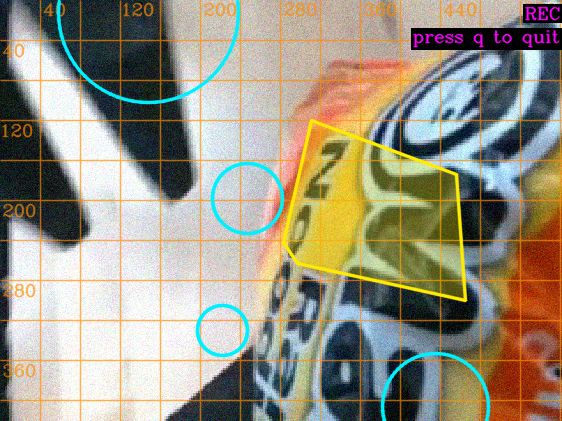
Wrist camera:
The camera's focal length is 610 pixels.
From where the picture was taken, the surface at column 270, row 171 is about 19.6 centimeters away.
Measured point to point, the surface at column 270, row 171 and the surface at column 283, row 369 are 13.2 centimeters apart.
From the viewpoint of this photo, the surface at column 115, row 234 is 24.7 centimeters away.
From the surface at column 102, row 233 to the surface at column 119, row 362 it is 5.7 centimeters.
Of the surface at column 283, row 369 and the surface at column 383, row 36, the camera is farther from the surface at column 383, row 36.
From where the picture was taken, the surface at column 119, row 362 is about 22.4 centimeters away.
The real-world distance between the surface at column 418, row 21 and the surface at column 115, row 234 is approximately 14.3 centimeters.
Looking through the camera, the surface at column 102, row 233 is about 25.4 centimeters away.
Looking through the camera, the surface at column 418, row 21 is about 17.2 centimeters away.
